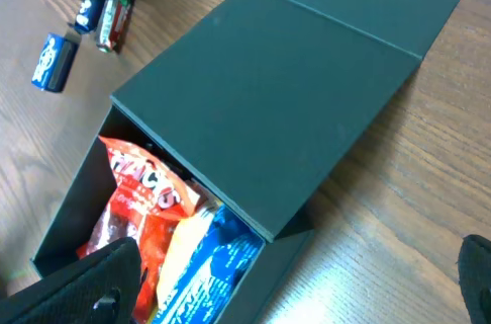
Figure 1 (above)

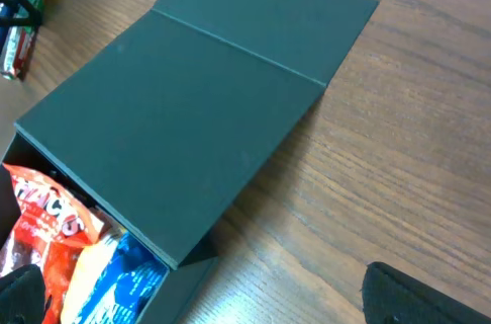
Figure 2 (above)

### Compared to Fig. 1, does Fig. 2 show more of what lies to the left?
no

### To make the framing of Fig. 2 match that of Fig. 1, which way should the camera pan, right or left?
left

